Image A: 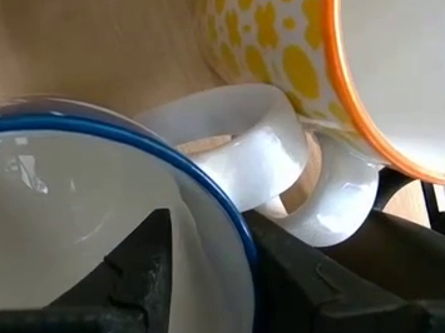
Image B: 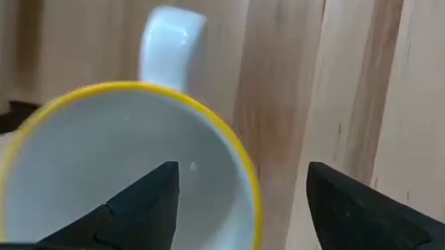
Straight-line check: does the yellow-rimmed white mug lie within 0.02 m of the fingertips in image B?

Nope

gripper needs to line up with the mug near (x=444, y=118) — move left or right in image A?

Right

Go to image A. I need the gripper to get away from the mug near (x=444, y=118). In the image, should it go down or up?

Down

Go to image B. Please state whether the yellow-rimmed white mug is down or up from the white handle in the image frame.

Down

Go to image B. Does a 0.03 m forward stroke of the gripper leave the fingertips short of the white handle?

Nope

